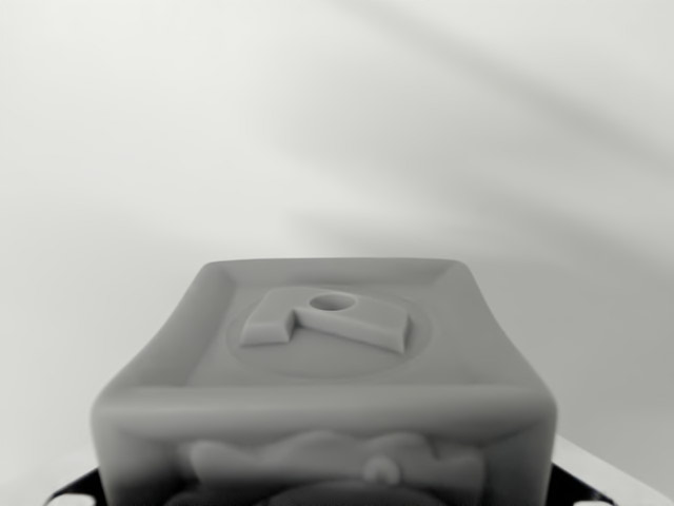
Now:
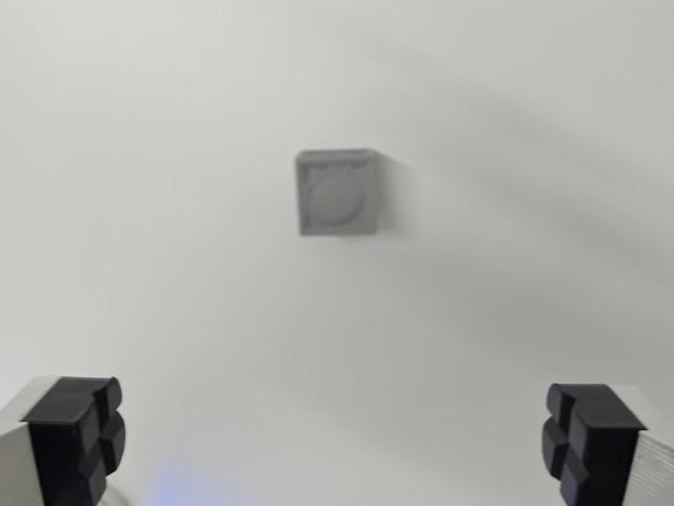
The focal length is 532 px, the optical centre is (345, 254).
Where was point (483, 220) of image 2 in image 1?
[653, 345]
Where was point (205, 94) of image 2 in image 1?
[11, 69]
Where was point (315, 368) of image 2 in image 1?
out of view
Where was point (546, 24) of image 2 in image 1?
out of view
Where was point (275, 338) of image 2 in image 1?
out of view
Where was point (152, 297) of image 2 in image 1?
out of view
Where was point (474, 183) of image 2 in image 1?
[639, 268]
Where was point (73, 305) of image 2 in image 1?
out of view
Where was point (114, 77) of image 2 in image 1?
out of view
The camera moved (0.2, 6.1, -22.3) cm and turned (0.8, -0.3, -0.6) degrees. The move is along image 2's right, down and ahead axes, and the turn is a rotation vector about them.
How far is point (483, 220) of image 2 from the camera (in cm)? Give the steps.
In image 1: (653, 345)
Lens distortion: small
Without the rotation = (653, 345) rotated by (-0.8, 0.3, 0.6) degrees = (657, 356)
Disparity in x = 657 - 483 = 174 px
Pixels from centre = 657 - 345 = 312 px
Depth = (focal length · move right - pixels from centre · move ahead) / disparity = (532 · 0.2 - 312 · (-22.3)) / 174 = (106.4 - (-6957.6)) / 174 = 7064 / 174 = 40.6 cm
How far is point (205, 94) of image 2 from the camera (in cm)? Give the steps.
In image 1: (11, 69)
Lens distortion: small
Without the rotation = (11, 69) rotated by (-0.8, 0.3, 0.6) degrees = (18, 74)
Disparity in x = 18 - 205 = -187 px
Pixels from centre = 18 - 345 = -327 px
Depth = (focal length · move right - pixels from centre · move ahead) / disparity = (532 · 0.2 - (-327) · (-22.3)) / (-187) = (106.4 - 7292.1) / (-187) = -7185.7 / (-187) = 38.4 cm
